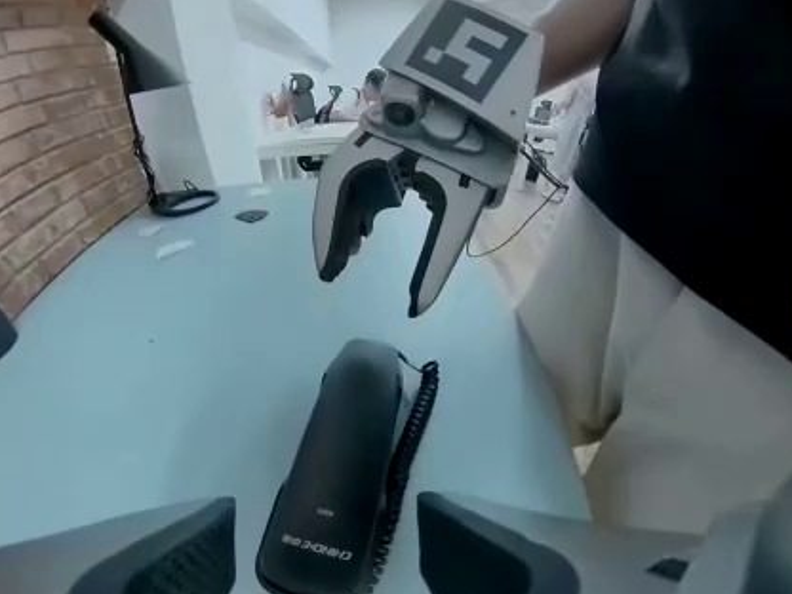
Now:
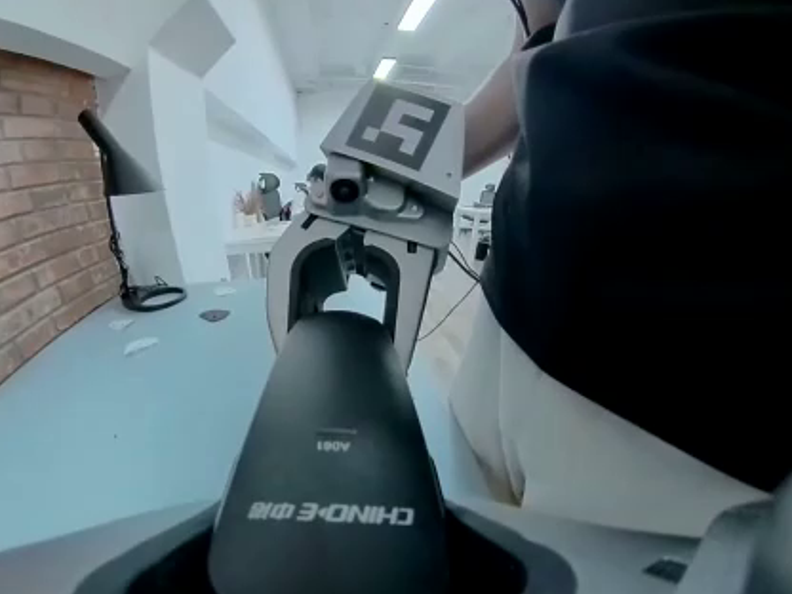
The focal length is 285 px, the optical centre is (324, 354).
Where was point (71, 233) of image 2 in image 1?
[91, 141]
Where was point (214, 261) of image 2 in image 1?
[245, 165]
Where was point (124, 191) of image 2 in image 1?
[147, 87]
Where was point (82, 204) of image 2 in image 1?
[101, 111]
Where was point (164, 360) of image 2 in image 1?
[200, 263]
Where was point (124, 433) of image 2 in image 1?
[161, 338]
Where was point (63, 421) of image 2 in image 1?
[96, 331]
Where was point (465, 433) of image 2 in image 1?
[530, 351]
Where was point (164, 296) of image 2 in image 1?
[195, 199]
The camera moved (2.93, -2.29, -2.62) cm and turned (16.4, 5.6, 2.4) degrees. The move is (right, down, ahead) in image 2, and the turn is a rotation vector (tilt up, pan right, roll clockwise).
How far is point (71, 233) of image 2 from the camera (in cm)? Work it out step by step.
Match in image 1: (91, 141)
Lens distortion: too large to triangulate
Depth by eye ≈ 55.9 cm
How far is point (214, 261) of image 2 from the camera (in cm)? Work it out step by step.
Match in image 1: (245, 165)
Lens distortion: too large to triangulate
Depth by eye ≈ 103.9 cm
